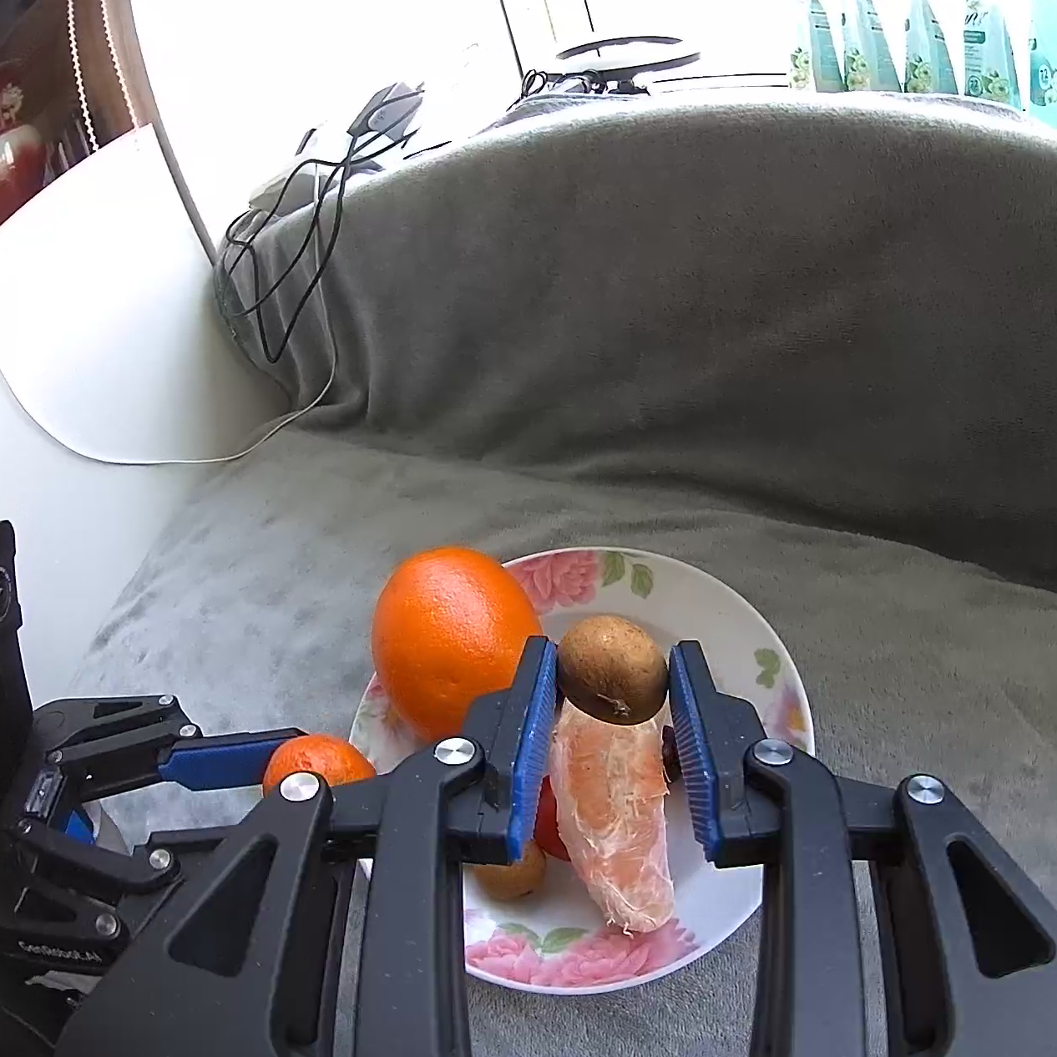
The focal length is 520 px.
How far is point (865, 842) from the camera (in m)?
0.063
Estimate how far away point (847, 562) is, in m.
0.224
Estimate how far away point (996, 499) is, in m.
0.193
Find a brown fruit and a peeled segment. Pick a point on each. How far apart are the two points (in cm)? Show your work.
Brown fruit: pixel (612, 671), depth ≈ 11.6 cm
Peeled segment: pixel (616, 820), depth ≈ 13.1 cm
Gap in the image plane ≈ 5.1 cm
Depth gap = 13.1 − 11.6 = 1.5 cm
Total distance = √(gap in the image plane² + depth gap²) = √(5.1² + 1.5²) = 5.3 cm
